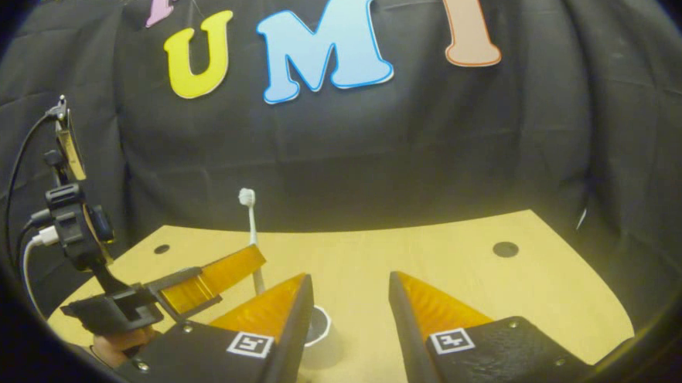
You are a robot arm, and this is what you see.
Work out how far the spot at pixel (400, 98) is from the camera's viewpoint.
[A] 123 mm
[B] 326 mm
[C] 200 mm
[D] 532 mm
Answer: D
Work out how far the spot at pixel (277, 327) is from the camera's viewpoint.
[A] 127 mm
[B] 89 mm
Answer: B
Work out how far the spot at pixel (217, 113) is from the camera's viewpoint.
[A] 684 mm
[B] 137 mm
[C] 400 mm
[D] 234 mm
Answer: A
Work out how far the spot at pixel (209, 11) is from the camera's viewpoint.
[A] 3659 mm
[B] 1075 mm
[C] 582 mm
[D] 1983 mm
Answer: C
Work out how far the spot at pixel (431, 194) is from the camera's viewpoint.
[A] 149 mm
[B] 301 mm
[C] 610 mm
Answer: C
